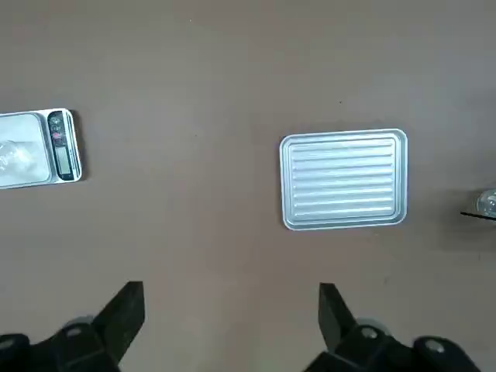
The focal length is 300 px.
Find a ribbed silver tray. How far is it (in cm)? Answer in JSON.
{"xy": [343, 178], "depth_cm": 62.2}
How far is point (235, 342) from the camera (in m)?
0.682
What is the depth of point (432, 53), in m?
0.586
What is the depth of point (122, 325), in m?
0.117
